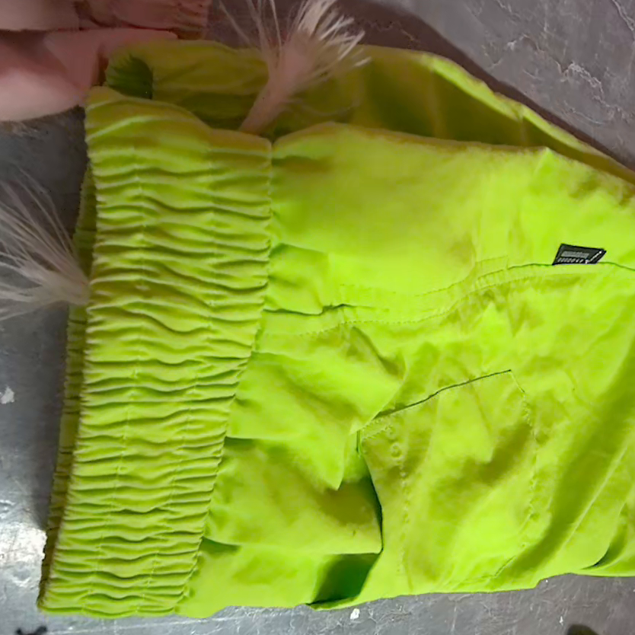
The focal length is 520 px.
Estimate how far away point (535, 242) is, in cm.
28.7
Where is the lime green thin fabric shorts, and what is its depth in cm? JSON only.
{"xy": [389, 338], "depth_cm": 25.0}
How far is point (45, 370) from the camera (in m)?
0.195
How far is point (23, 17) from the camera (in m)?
0.142
